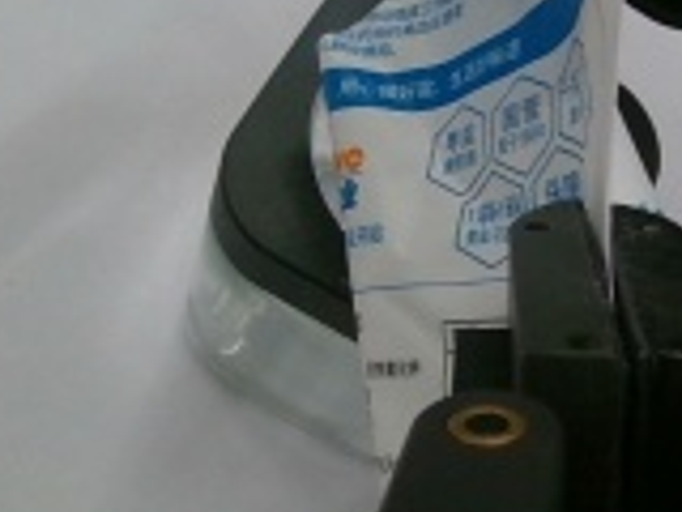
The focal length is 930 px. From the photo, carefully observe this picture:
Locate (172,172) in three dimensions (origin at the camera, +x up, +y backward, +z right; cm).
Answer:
(2.1, -24.6, -4.1)

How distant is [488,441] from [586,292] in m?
0.023

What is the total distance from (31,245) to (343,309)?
0.104 meters

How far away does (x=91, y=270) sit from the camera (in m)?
0.231

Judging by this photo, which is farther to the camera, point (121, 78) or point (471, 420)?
point (121, 78)

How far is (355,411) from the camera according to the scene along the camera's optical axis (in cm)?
22.5

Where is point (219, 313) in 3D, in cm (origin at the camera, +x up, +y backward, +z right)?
(-1.4, -22.3, -2.7)

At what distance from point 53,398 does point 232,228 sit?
0.276 ft

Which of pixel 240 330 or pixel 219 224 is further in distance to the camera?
pixel 240 330

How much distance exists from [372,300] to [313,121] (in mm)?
41

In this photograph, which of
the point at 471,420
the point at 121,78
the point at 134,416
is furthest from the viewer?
the point at 121,78

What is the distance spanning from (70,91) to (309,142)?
108 mm

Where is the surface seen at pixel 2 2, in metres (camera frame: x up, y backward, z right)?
(0.065, -0.255, -0.085)

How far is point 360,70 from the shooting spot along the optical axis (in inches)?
6.13

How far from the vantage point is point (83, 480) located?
0.212 meters

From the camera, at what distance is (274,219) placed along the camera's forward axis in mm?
156

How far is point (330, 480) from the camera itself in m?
0.223

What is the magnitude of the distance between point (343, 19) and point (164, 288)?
8.9cm

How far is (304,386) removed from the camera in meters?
0.222

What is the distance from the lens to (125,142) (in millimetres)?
247

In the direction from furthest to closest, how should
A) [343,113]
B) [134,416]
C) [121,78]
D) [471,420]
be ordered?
[121,78] > [134,416] > [343,113] > [471,420]

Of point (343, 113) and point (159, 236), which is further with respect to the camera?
point (159, 236)

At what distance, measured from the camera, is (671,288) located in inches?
3.50
